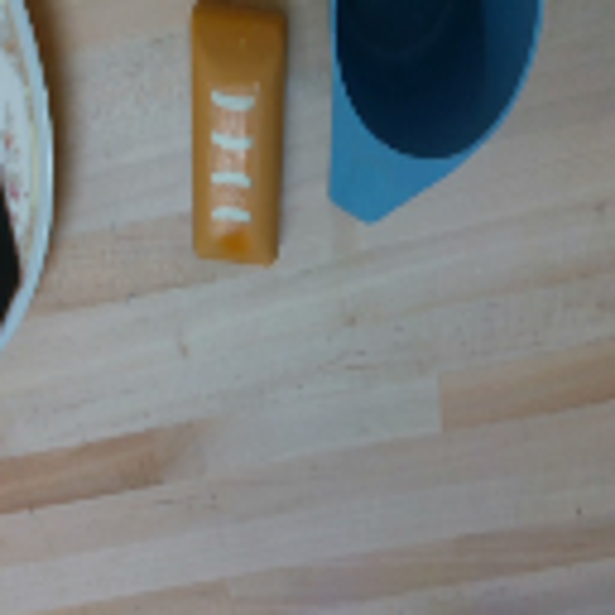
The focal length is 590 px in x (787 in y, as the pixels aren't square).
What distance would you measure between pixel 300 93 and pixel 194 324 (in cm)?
12.7

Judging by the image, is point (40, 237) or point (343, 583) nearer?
point (40, 237)

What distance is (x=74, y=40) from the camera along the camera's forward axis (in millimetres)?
314

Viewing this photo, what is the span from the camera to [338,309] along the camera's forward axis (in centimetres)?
37.0

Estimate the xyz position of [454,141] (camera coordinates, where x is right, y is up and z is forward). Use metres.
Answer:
(0.059, 0.050, 0.242)

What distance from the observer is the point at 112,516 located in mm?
427

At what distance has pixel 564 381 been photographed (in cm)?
39.1

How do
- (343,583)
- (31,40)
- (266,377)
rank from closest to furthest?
(31,40), (266,377), (343,583)

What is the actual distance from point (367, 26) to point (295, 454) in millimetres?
214

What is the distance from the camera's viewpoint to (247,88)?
0.30m

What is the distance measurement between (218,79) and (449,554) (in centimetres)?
30.4

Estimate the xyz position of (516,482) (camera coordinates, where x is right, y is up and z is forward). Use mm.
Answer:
(146, -93, 419)

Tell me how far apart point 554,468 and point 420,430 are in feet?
0.32

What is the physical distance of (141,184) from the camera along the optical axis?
34.1 centimetres

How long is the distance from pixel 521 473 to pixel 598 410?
59 mm

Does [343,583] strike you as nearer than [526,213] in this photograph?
No

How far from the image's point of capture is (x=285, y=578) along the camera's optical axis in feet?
1.47

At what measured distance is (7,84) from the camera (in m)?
0.32

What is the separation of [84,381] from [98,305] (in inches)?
1.78

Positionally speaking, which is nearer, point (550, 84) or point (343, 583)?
point (550, 84)

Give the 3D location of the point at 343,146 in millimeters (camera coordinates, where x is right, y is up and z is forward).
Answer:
(14, 49, 242)

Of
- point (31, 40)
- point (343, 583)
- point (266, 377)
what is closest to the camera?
point (31, 40)

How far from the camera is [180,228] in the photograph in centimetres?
35.1
